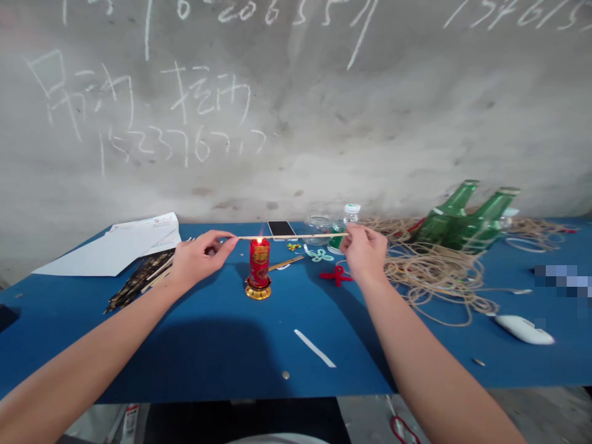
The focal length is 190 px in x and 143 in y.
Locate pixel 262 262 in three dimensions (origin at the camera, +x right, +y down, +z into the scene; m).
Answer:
(-0.060, 0.096, 0.335)

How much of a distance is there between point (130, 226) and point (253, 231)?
1.517 feet

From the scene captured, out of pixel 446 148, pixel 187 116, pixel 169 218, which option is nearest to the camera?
pixel 187 116

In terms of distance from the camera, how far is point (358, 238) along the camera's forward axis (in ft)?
1.114

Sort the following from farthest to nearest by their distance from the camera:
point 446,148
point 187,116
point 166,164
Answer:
point 446,148, point 166,164, point 187,116

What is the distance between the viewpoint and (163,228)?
593mm

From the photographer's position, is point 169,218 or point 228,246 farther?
point 169,218

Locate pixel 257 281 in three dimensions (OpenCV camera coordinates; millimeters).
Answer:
(-73, 150, 361)

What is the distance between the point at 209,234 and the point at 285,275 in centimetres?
26.0

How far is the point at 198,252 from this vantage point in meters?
0.263

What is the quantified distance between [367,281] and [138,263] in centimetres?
50.1

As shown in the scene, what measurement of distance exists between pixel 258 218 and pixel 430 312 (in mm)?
589

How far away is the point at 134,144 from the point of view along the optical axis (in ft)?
1.664

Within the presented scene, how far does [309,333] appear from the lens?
33.4 centimetres

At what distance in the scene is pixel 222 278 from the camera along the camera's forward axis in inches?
16.35

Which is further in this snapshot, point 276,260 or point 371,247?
point 276,260

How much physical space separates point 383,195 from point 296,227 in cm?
39.0

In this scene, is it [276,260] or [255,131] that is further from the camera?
[255,131]

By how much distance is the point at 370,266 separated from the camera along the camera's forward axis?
0.330m

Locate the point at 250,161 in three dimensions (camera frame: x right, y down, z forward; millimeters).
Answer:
(-153, -270, 637)

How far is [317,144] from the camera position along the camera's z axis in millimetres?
660

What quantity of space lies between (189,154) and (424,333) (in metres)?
0.752

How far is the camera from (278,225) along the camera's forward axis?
2.400 ft
